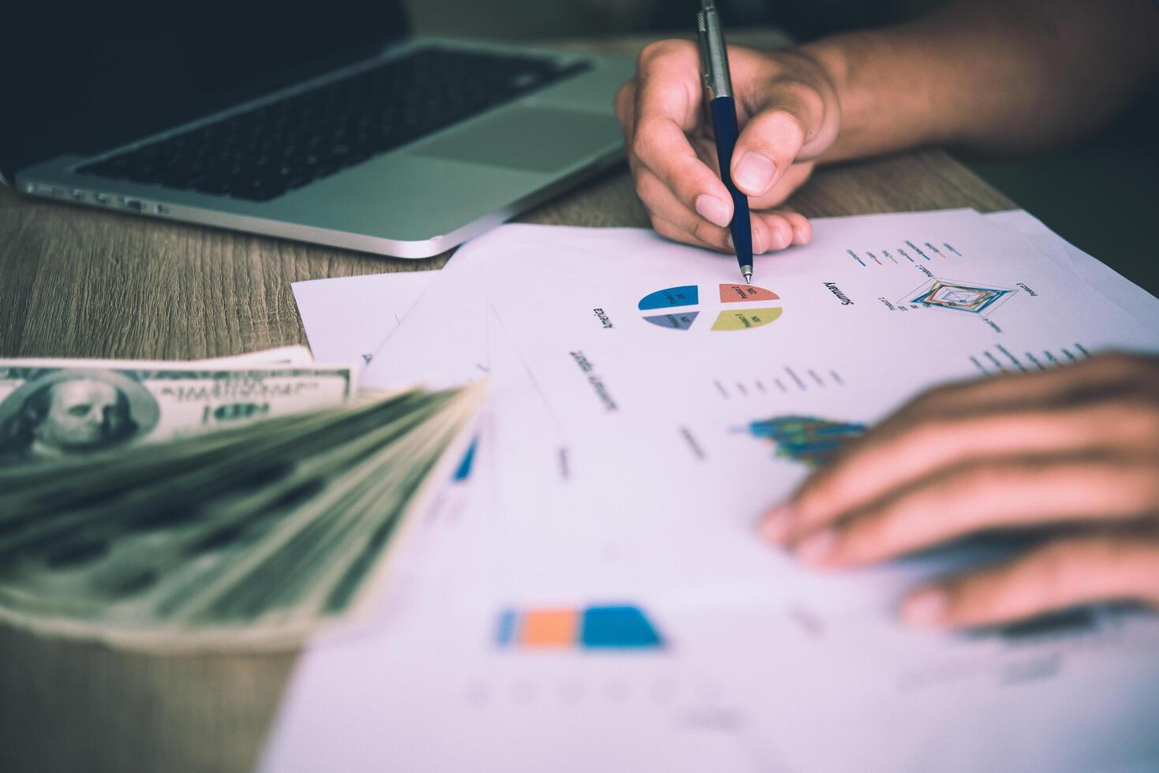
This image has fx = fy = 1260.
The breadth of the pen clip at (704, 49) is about 0.3 cm.
